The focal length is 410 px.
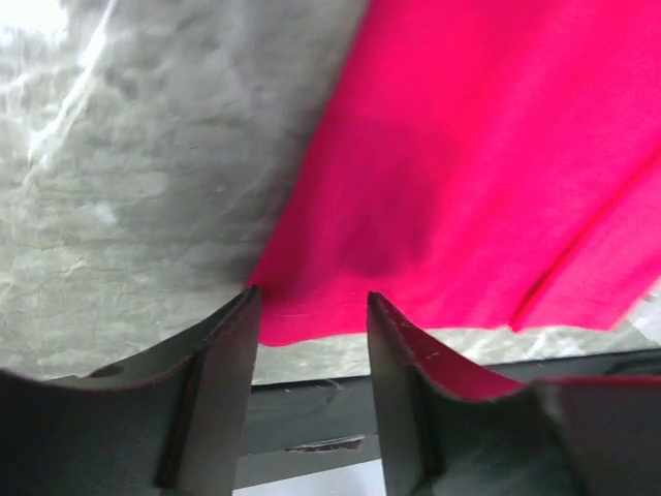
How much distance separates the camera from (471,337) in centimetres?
25.1

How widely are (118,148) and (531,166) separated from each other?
0.142 metres

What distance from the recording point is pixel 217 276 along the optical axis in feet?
0.496

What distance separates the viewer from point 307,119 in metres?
0.120

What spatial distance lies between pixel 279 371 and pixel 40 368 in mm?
103

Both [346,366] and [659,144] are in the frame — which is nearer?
[659,144]

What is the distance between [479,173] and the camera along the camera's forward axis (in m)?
0.143

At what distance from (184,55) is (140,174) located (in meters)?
0.036

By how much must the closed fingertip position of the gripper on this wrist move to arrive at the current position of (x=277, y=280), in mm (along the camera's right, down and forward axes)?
(-14, -6, 3)

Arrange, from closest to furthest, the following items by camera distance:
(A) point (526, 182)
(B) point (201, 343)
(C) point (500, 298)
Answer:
1. (B) point (201, 343)
2. (A) point (526, 182)
3. (C) point (500, 298)

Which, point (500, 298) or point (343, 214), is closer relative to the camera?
point (343, 214)

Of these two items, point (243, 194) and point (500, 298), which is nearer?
point (243, 194)

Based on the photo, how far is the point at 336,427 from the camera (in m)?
0.266

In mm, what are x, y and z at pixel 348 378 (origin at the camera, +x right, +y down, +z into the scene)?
(11, 75, 236)

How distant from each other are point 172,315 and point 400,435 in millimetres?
111

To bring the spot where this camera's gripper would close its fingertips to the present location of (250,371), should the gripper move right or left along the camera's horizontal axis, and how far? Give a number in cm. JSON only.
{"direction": "left", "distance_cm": 1.9}

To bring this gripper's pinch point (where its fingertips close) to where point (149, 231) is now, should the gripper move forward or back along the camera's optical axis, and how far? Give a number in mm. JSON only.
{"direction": "back", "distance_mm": 20}

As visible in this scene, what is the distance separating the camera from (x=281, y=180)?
5.17 inches

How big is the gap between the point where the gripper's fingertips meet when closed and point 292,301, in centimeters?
1.3

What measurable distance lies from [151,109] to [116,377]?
2.72 inches

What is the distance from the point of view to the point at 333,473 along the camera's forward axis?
32.7 centimetres

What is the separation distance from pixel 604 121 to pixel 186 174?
15.0cm

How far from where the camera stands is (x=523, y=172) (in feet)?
0.508

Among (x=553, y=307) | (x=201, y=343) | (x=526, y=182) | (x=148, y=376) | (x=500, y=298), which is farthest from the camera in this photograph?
(x=553, y=307)

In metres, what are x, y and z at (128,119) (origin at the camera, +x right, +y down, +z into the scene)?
(-0.052, -0.034, 0.104)

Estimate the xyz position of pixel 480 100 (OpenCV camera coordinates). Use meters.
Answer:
(0.048, -0.047, 0.126)

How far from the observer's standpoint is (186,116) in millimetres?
108
